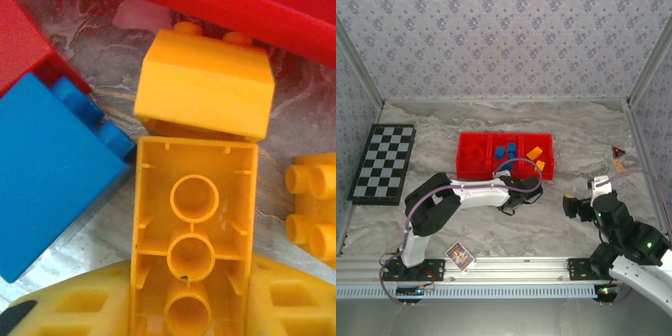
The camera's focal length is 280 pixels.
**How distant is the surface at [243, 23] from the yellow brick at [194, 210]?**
roughly 0.050 metres

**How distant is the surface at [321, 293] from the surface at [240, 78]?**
roughly 0.054 metres

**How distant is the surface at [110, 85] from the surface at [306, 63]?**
roughly 0.069 metres

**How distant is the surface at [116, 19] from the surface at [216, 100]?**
roughly 0.057 metres

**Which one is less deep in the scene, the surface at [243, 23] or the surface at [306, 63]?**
the surface at [243, 23]

